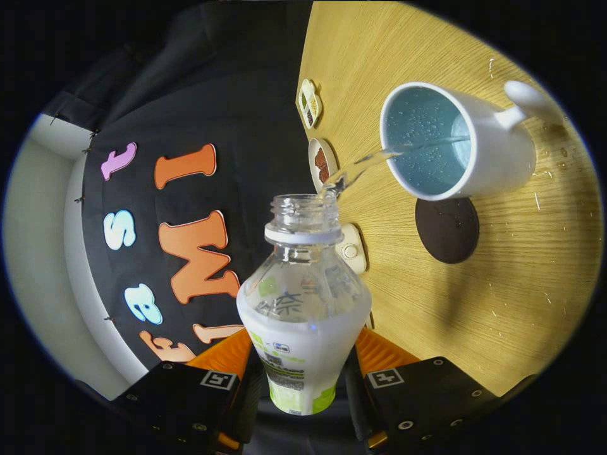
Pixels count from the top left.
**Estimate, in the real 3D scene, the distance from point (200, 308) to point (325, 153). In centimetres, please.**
Approximately 73.6 centimetres.

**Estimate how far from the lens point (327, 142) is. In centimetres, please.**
Approximately 48.2 centimetres.

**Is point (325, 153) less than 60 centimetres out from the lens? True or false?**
True.

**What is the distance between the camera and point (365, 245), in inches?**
Approximately 16.3 inches.

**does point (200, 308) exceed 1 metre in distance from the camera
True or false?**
False.

